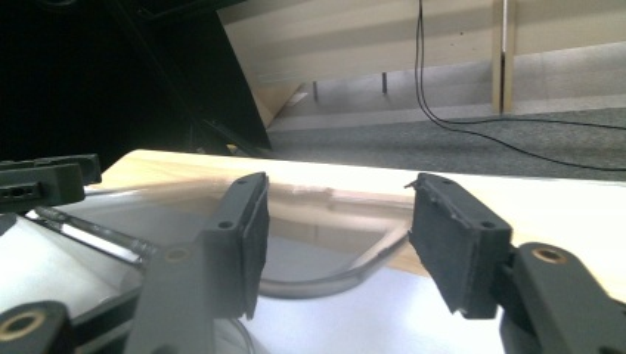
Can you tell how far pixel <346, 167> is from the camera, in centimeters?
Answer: ~30.6 cm
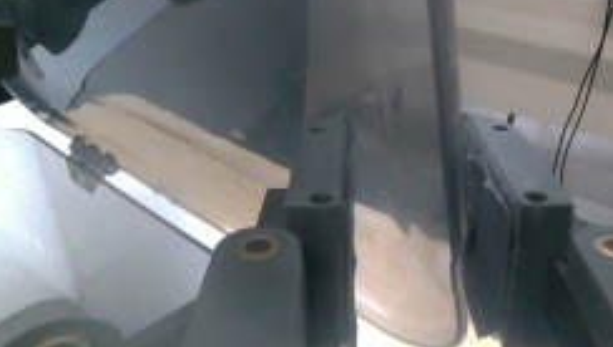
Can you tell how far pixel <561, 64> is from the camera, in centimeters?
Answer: ~119.7 cm
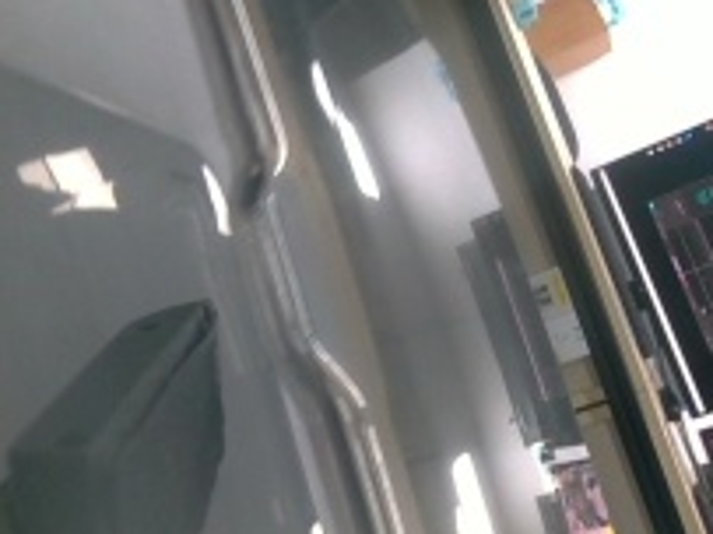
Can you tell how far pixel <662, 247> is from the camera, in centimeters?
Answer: ~166.1 cm
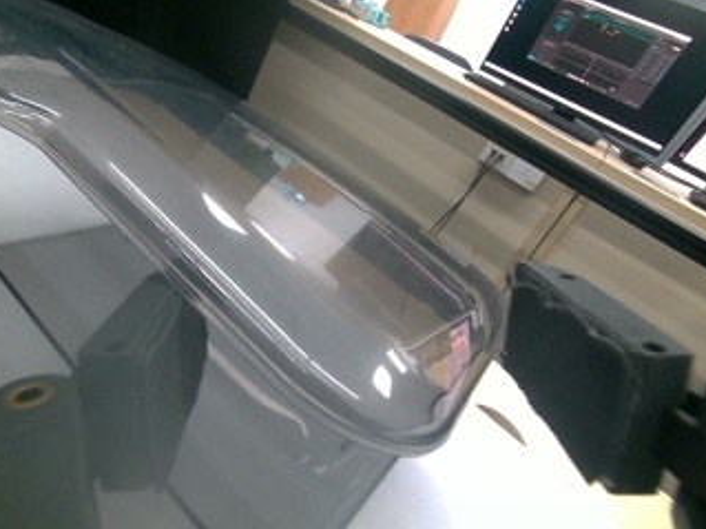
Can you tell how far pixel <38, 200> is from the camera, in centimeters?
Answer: ~25.9 cm
